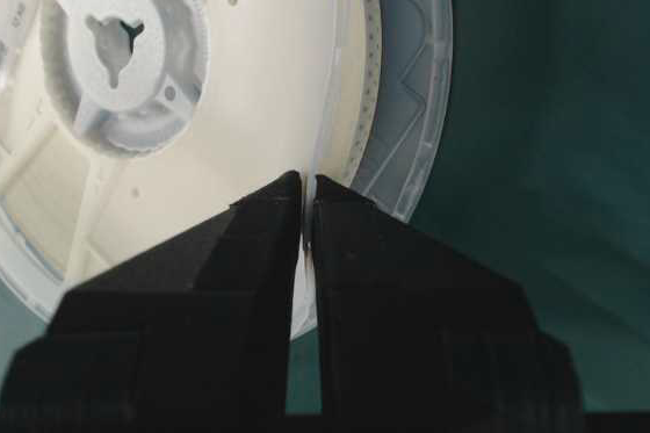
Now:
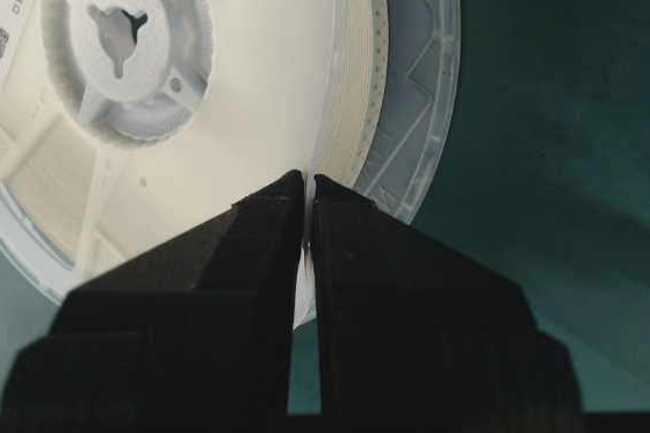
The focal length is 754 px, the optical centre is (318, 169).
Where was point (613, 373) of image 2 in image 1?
out of view
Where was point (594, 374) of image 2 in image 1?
out of view
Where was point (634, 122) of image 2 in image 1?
out of view
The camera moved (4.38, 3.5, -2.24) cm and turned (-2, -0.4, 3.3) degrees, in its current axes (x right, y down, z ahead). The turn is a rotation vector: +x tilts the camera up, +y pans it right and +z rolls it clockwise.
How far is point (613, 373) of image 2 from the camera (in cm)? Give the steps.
In image 1: out of view, so can't triangulate
Depth ≈ 15.9 cm
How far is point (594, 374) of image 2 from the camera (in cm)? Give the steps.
In image 1: out of view, so can't triangulate
Depth ≈ 16.1 cm
